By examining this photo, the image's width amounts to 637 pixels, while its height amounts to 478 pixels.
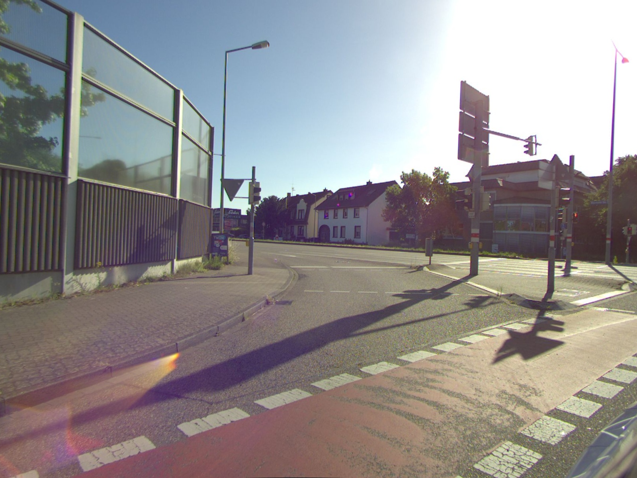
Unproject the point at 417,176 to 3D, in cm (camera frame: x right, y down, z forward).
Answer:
(1291, -783, 5242)

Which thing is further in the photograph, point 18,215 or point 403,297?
point 403,297

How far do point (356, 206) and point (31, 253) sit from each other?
58.4 meters

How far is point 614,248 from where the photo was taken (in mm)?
48170

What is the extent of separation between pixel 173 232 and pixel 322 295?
4.75m

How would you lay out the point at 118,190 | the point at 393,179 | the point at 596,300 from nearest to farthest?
the point at 118,190 < the point at 596,300 < the point at 393,179

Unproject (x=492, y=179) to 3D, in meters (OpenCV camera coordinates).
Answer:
(22.49, -7.43, 52.56)

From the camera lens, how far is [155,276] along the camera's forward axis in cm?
1011

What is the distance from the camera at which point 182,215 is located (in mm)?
11661

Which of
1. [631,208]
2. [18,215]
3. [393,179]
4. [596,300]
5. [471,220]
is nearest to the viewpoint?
[18,215]

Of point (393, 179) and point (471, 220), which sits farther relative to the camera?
point (393, 179)

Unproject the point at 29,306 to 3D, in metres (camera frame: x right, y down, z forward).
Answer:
(-4.79, 1.08, 6.29)

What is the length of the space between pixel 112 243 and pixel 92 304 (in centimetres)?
218

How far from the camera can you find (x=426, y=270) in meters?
15.5

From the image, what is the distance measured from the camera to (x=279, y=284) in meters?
11.2

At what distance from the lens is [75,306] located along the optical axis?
254 inches

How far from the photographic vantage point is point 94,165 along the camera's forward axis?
8.18 m

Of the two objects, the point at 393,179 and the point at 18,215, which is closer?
the point at 18,215

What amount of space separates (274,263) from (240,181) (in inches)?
170

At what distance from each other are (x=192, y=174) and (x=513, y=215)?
1831 inches

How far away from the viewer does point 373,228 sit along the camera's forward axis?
61418 millimetres

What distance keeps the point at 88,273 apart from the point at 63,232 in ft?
3.54

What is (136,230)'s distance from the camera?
9.36 meters
